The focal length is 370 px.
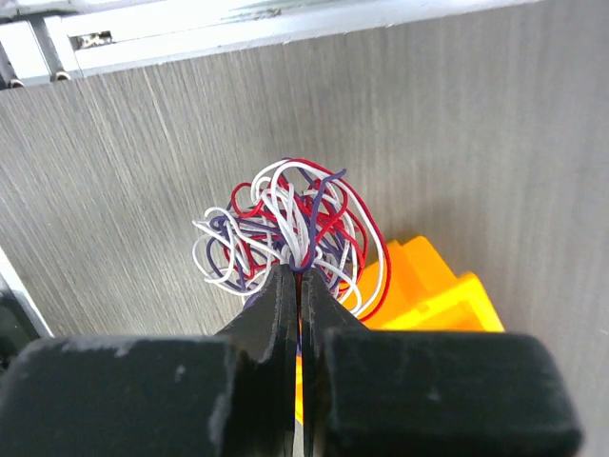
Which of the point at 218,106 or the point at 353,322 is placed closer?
the point at 353,322

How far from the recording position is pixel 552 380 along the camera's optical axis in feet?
0.10

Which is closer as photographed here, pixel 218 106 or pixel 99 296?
pixel 218 106

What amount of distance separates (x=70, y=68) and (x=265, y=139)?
12.4 cm

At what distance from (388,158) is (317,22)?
0.10 m

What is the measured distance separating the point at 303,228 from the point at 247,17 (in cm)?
14.7

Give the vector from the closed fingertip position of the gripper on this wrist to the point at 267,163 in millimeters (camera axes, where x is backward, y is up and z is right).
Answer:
(-101, 63, -22)

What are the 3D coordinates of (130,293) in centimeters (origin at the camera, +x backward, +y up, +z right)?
(-28.6, -4.9, -13.4)

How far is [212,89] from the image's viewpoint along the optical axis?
0.749 feet

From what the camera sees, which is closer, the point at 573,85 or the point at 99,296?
the point at 573,85

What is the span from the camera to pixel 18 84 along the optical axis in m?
0.22

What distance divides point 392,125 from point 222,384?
0.779ft

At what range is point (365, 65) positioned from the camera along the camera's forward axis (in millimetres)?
229

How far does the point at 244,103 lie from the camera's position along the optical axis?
9.18 inches

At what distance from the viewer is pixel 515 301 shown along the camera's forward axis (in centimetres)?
31.7

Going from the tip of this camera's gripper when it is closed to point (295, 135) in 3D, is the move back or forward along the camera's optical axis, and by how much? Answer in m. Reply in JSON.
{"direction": "forward", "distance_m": 0.095}

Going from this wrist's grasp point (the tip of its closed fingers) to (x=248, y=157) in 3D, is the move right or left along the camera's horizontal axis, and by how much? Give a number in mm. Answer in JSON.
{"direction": "left", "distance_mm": 34}

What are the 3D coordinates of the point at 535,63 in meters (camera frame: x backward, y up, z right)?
(-0.236, 0.107, 0.147)

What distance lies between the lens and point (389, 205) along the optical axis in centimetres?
27.0

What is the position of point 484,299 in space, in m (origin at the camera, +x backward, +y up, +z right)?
(-0.217, -0.040, 0.105)

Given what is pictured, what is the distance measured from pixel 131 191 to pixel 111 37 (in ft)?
0.31

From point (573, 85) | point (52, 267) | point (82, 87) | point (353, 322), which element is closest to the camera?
point (353, 322)

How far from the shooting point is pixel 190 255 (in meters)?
0.28

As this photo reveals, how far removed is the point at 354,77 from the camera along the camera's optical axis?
0.760 ft

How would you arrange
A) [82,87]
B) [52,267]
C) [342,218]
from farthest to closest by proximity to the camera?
[52,267]
[82,87]
[342,218]

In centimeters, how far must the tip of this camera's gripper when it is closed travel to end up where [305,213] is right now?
2.7

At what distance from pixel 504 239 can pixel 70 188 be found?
12.51 inches
